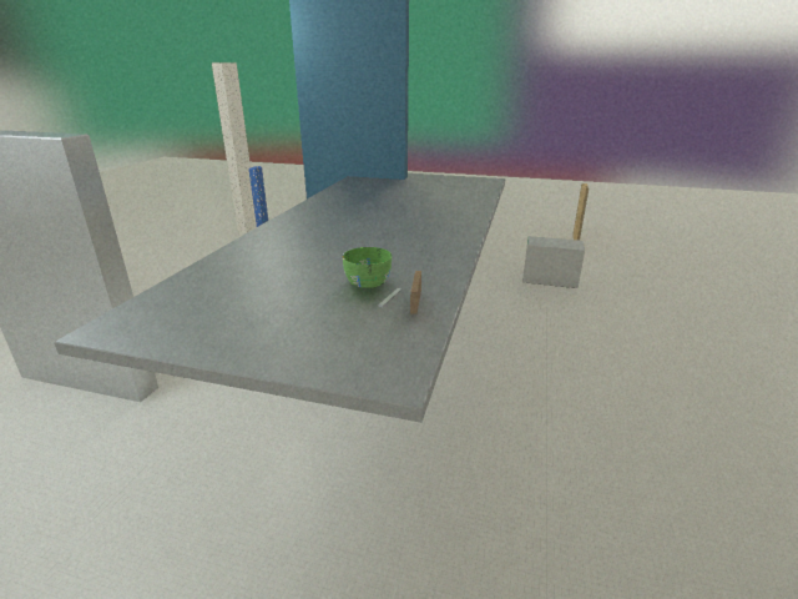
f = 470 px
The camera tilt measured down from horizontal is 26 degrees.
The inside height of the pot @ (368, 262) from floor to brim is 0.06 m.
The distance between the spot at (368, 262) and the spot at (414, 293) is 0.26 m.
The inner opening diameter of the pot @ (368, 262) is 0.12 m.
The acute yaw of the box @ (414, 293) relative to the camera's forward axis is 7 degrees.
